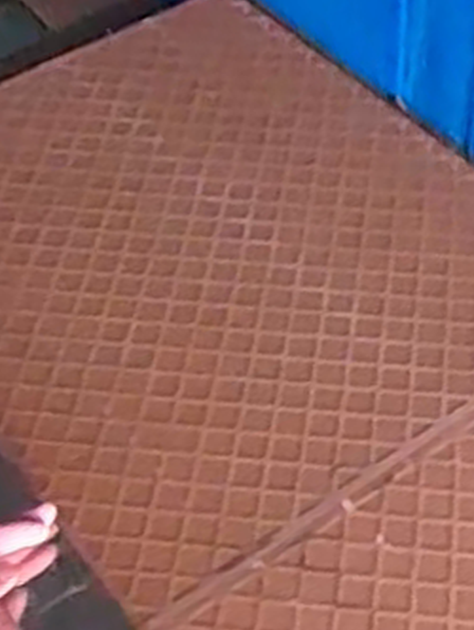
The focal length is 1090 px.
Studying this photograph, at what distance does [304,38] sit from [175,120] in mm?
184

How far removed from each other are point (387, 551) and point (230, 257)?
1.046 ft

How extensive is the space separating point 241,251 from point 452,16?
0.895 feet

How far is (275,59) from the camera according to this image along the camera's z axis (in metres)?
1.152

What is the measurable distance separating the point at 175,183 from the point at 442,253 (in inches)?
10.03

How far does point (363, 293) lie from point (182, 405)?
7.27 inches

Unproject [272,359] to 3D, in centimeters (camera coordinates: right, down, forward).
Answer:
(2.9, 3.6, 87.8)

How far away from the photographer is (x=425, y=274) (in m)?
0.925

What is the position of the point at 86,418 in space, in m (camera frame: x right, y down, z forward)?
(-0.115, 0.080, 0.844)

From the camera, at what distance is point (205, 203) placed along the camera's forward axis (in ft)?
3.283

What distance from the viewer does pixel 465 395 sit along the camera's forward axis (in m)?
0.835

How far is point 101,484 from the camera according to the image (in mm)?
798

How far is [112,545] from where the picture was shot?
2.500ft

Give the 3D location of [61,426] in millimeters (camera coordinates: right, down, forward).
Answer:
(-133, 85, 839)

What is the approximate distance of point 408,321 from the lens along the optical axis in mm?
892

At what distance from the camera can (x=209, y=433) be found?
82.8cm

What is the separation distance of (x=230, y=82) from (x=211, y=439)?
17.45 inches

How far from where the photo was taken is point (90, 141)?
1071 millimetres
